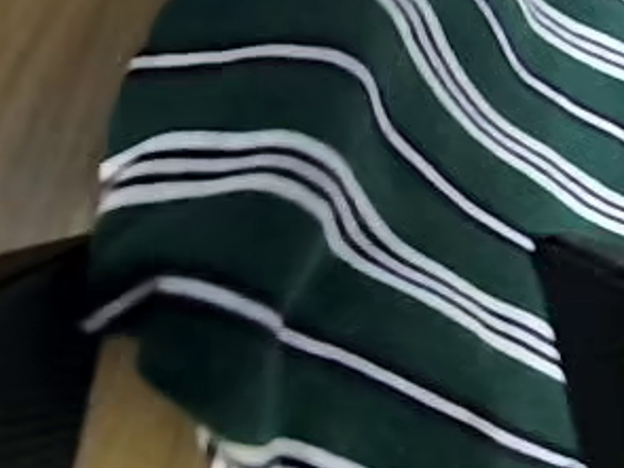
The distance from the camera to the spot at <405, 155> is 12.6 cm.
The distance from the camera to the spot at <307, 386> is 10.3 cm.
The distance from the camera to the spot at <197, 157> is 10.3 cm.
The distance from the camera to the spot at <521, 365> is 12.7 cm.
The distance from the camera to the spot at <586, 193> is 14.0 cm.
The distance from the camera to the spot at <214, 306> is 8.4 cm.
Looking through the camera, the spot at <405, 403> is about 11.6 cm away.
